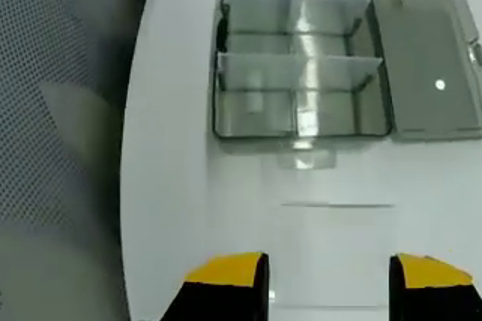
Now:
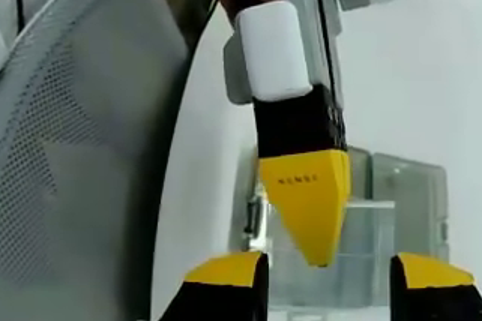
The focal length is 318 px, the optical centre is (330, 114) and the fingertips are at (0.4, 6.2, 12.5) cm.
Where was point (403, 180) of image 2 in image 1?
[414, 4]
